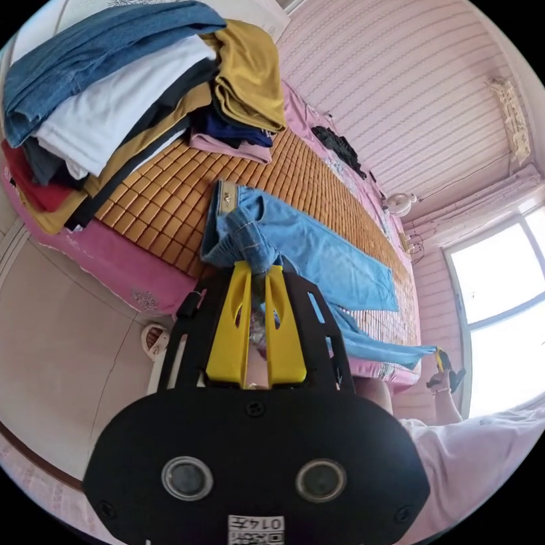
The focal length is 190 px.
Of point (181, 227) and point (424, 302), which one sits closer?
point (181, 227)

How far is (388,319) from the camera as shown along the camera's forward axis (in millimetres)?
925

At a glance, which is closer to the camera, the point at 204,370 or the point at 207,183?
the point at 204,370

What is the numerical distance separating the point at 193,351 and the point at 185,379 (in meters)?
0.012

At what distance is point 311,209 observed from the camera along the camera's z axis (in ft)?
2.251

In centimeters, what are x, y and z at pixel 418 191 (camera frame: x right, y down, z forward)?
(211.3, -111.2, 204.7)

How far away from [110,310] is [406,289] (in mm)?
2029

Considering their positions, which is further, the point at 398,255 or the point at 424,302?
the point at 424,302

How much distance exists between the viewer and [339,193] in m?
0.973

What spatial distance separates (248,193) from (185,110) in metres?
0.256

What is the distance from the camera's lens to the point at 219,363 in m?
0.065

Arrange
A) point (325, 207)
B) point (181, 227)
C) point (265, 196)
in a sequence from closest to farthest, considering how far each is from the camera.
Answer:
1. point (181, 227)
2. point (265, 196)
3. point (325, 207)

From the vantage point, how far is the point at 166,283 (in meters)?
0.321

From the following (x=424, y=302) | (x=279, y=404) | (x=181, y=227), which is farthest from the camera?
(x=424, y=302)

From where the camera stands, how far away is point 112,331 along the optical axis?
603 mm

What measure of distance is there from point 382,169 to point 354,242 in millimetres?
1932

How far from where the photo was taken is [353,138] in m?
1.779

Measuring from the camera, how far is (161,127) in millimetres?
219

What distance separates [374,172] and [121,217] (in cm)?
270.5

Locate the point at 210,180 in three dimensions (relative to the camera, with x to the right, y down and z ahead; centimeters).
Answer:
(-15.5, -23.2, 42.0)

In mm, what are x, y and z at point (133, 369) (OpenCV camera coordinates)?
(-599, 438, 619)

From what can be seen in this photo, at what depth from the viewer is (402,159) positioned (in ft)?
5.855

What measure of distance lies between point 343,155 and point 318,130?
12.67 inches
